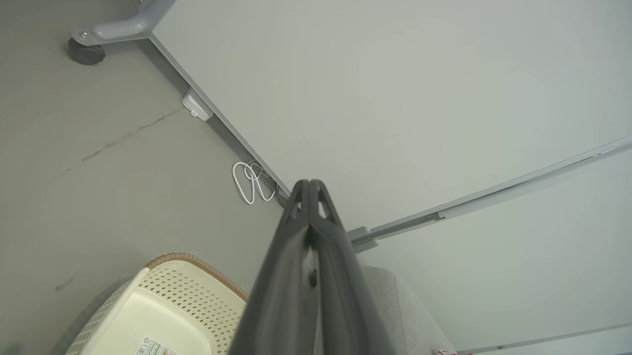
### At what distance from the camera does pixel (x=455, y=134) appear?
0.684 m

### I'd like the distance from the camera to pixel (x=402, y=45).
0.576 m

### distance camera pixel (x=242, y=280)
0.633 m

